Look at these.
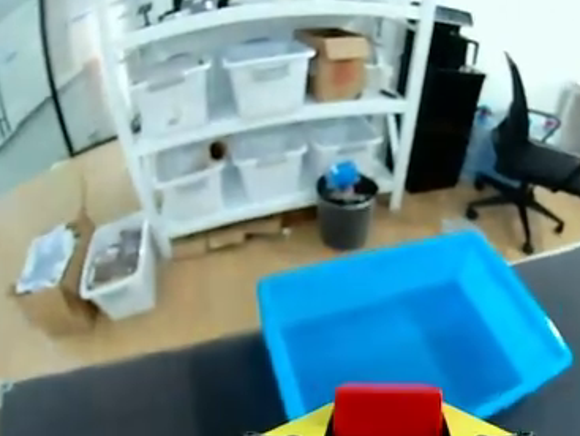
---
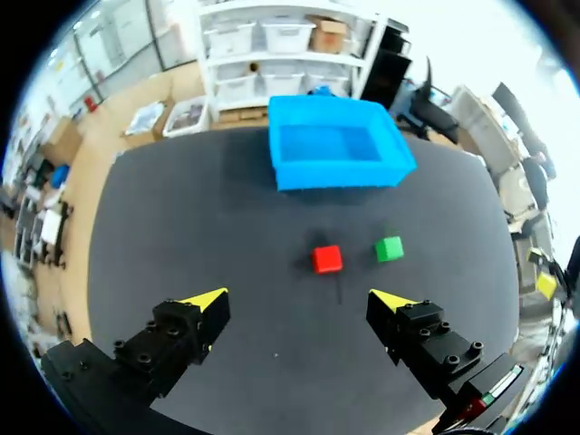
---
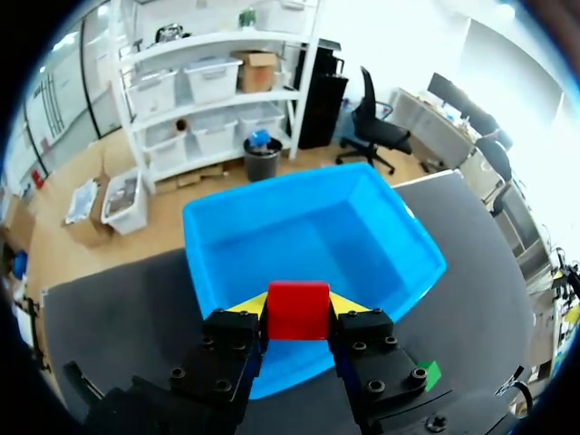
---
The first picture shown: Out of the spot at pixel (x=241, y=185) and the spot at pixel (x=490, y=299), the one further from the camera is the spot at pixel (x=241, y=185).
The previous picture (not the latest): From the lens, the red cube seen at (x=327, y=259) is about 0.24 metres away.
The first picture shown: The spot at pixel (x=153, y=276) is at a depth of 1.38 metres.
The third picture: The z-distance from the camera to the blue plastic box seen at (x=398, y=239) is 0.21 metres.
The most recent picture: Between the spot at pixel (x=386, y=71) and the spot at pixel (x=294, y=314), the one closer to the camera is the spot at pixel (x=294, y=314).
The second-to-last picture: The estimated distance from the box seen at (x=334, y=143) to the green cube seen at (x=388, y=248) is 0.22 metres.
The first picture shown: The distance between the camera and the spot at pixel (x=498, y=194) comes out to 1.64 metres.
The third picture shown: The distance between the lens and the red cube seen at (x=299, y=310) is 0.10 metres.
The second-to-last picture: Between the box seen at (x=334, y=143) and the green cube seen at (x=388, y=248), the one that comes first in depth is the green cube.
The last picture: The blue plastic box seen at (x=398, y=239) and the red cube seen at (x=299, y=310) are 0.17 metres apart.
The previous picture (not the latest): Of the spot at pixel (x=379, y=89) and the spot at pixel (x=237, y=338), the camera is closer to the spot at pixel (x=237, y=338).
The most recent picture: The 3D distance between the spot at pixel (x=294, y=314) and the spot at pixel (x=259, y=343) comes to 0.03 metres.
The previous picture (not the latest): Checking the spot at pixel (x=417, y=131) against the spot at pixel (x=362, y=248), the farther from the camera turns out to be the spot at pixel (x=417, y=131).
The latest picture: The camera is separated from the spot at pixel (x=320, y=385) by 0.14 metres.
